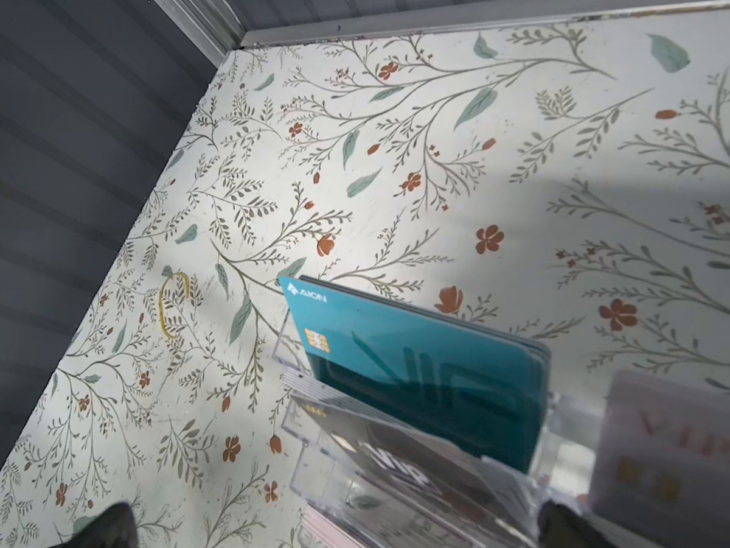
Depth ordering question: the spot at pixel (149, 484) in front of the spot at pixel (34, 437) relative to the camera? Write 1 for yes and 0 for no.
1
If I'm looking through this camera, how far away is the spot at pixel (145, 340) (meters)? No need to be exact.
0.37
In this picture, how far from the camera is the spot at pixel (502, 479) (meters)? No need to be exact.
0.11
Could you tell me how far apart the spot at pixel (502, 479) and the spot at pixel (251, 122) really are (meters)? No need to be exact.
0.39
